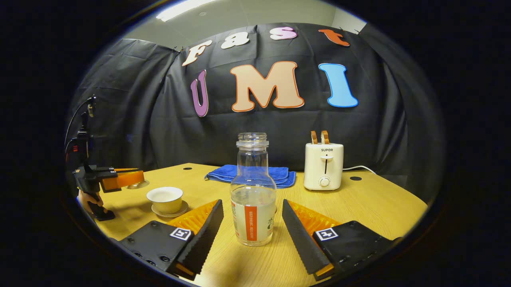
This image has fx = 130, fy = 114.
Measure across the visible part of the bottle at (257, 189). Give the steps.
Actual size ~ 5.1 cm
Edge pixels: (230, 189), (276, 189)
Apparent size = 276 - 230 = 46 px
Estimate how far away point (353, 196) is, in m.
0.257
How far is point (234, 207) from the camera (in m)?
0.133
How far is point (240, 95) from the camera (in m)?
0.599
